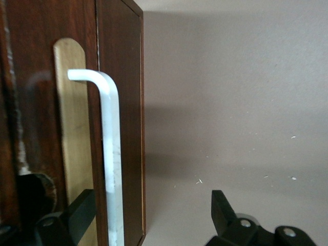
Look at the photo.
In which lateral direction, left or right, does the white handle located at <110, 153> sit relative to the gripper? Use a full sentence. Measured against the claw, the white handle located at <110, 153> lies left.
